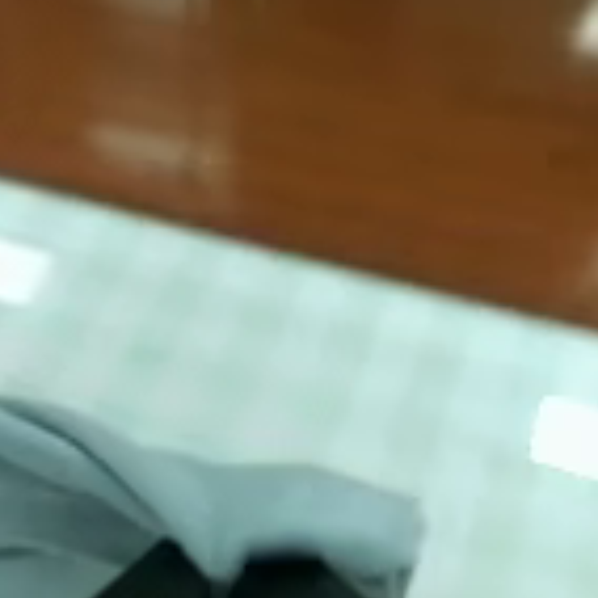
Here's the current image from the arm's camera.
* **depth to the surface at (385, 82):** 162 centimetres
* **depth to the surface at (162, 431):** 77 centimetres
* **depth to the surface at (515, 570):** 71 centimetres
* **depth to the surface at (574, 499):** 76 centimetres
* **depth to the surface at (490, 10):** 178 centimetres
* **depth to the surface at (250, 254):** 90 centimetres
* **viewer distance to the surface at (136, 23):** 168 centimetres
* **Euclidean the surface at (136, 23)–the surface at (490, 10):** 63 centimetres
